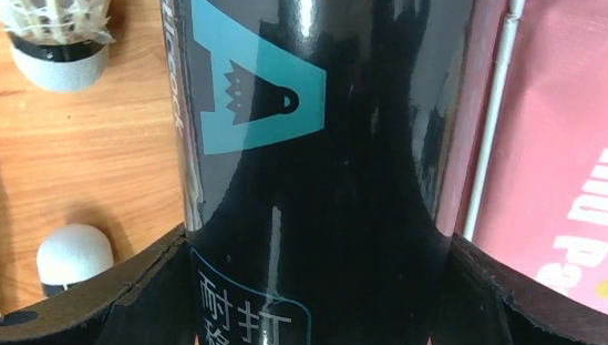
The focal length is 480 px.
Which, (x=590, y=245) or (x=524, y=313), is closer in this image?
(x=524, y=313)

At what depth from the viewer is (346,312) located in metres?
0.096

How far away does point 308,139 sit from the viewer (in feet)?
0.261

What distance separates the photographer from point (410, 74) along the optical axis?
7.6 cm

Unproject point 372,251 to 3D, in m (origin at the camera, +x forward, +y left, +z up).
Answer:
(0.091, -0.013, -0.015)

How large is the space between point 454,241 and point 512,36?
0.175ft

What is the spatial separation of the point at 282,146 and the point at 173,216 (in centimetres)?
12.0

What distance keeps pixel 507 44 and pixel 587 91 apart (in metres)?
0.025

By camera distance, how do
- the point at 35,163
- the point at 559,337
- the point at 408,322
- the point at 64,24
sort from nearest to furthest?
1. the point at 559,337
2. the point at 408,322
3. the point at 64,24
4. the point at 35,163

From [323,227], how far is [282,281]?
0.049ft

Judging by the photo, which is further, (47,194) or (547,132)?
(47,194)

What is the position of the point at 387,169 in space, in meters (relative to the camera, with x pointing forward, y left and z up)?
(0.084, -0.015, 0.001)

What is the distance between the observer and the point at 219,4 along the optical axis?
2.92 inches

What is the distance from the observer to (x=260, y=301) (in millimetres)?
97

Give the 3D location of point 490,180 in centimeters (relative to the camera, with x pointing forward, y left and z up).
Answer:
(13.7, -5.4, -0.2)

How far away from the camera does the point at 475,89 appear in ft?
0.299

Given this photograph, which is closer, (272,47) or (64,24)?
(272,47)

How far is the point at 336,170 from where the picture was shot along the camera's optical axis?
82 mm

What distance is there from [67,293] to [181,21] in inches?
2.09

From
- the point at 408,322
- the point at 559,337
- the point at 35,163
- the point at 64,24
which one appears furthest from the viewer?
the point at 35,163

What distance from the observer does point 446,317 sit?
0.369 feet

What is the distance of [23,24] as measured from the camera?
0.126m

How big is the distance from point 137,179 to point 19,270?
0.085 meters
